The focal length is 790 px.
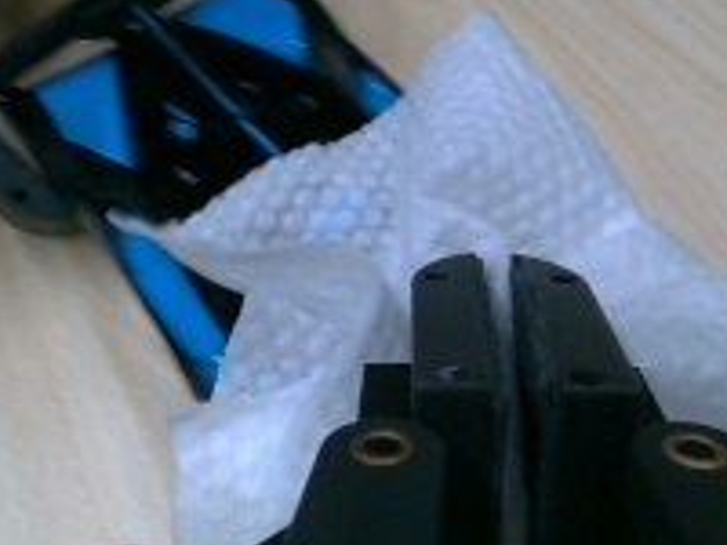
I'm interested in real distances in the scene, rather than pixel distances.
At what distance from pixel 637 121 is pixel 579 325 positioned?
0.102 m

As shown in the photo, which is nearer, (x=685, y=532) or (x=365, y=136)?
(x=685, y=532)

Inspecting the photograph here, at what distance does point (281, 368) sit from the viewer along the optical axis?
0.357 ft

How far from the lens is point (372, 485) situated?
6.5cm

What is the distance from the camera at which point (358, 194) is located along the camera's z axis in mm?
124

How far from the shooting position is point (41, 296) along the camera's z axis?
168 mm

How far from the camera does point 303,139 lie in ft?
0.487

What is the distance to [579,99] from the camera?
0.576ft

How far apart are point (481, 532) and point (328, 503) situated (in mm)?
20

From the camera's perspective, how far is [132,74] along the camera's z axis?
159 millimetres

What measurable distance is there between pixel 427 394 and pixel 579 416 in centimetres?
1.4

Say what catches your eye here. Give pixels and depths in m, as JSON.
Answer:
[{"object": "wipe", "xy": [445, 190], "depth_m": 0.115}]

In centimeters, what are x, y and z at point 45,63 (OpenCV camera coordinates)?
(-6.4, -4.2, 16.3)

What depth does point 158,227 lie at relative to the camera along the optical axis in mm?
144

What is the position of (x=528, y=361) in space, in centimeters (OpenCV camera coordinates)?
(1.8, 1.0, 8.4)

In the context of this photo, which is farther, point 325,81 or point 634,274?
point 325,81

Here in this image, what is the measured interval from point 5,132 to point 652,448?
0.179 meters

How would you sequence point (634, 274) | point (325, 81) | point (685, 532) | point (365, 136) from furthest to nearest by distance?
point (325, 81) → point (365, 136) → point (634, 274) → point (685, 532)
